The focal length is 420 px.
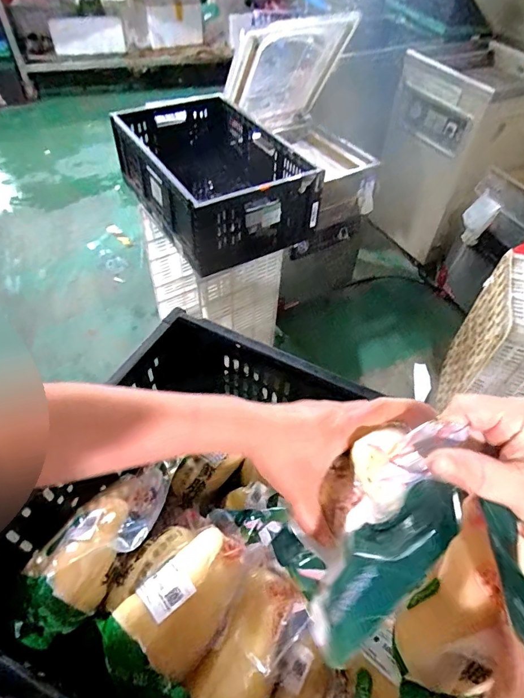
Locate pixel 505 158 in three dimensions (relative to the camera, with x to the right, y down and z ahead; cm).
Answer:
(96.9, -75.9, 169.2)

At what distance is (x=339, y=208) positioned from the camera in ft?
5.19

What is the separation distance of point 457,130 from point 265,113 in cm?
73.2

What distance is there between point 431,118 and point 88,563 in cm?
187.2

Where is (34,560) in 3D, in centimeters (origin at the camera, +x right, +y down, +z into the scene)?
(-23.6, 22.0, 42.9)

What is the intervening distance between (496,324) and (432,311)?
3.058 ft

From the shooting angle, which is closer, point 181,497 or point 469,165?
point 181,497

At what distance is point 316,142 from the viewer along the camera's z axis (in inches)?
65.27

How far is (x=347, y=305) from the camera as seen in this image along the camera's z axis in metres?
2.02

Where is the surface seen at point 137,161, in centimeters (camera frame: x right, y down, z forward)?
(-36.3, -54.7, 123.9)

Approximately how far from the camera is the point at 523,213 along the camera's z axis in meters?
1.54

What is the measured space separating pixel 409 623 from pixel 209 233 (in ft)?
3.21

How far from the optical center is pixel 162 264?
1.64m

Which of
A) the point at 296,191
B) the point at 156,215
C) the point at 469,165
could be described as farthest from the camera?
the point at 469,165

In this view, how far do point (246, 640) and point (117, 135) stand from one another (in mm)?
1314

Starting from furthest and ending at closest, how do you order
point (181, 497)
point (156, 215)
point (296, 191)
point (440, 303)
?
point (440, 303) > point (156, 215) > point (296, 191) > point (181, 497)

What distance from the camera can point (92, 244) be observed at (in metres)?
2.30

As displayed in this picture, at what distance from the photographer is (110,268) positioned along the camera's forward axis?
2.19 meters

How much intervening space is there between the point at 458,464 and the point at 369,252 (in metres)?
1.98

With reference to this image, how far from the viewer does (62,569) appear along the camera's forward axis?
1.239 feet

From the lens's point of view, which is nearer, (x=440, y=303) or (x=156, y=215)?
(x=156, y=215)

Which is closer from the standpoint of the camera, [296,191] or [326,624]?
[326,624]

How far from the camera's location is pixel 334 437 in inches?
12.57
